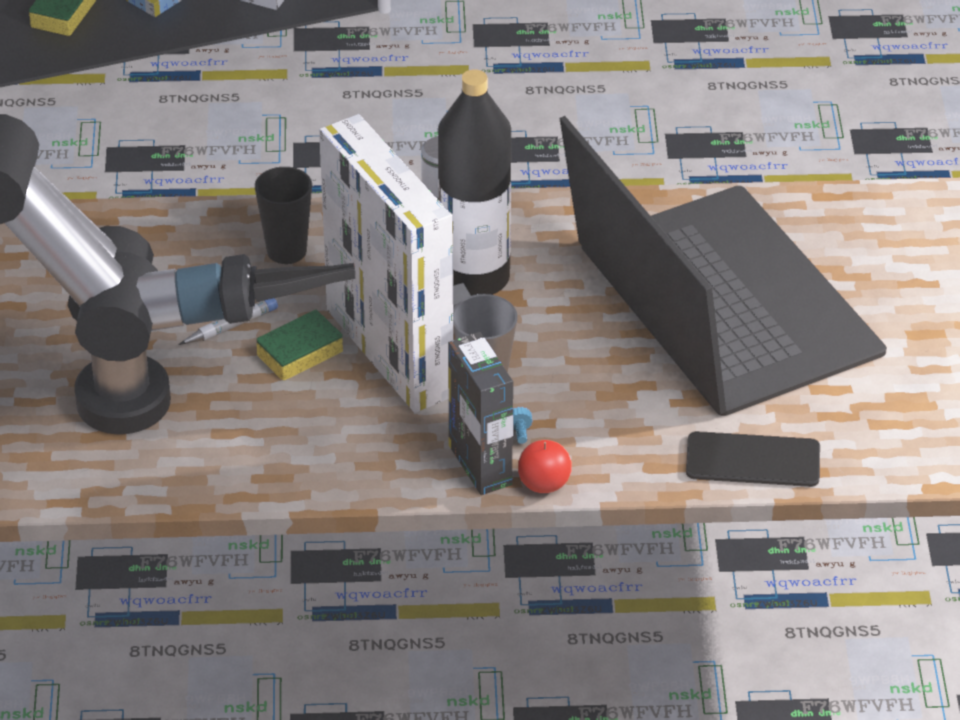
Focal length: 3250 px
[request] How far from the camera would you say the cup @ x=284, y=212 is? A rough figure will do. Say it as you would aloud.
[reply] Three hundred ninety-eight centimetres
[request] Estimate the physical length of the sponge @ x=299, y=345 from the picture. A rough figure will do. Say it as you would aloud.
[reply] Ten centimetres
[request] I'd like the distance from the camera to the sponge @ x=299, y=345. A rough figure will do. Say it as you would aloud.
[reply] Three hundred ninety centimetres
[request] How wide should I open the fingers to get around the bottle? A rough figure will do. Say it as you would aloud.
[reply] Nine centimetres
